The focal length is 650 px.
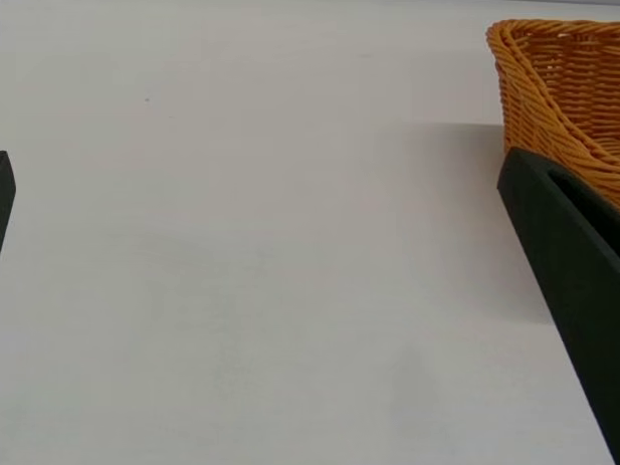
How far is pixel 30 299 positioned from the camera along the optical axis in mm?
349

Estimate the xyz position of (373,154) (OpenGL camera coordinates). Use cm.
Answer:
(4.6, 6.0, -50.2)

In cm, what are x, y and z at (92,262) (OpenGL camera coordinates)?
(-13.0, -1.8, -37.7)

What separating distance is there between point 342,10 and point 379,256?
36.4 centimetres

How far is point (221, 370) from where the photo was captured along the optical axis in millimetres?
339

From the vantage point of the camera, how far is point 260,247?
409 millimetres

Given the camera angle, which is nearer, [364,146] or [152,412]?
[152,412]

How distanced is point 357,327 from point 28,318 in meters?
0.182

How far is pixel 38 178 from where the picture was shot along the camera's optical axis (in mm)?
422

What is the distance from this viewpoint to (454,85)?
1.962 ft

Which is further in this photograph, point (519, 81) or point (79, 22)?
point (79, 22)

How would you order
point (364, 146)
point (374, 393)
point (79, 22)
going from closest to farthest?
point (374, 393), point (364, 146), point (79, 22)

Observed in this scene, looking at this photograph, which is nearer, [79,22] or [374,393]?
[374,393]

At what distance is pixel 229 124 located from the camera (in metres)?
0.503

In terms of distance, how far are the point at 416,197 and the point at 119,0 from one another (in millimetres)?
382

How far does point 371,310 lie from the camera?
38.6 cm

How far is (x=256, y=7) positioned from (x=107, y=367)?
460mm

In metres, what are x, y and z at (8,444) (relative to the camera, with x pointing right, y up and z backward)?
(-0.139, -0.099, -0.288)

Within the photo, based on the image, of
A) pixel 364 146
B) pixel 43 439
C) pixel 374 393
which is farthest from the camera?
pixel 364 146

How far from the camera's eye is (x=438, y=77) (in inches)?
23.90

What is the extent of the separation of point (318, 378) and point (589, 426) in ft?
0.451

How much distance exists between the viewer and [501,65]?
17.84 inches

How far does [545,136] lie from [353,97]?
0.626 feet
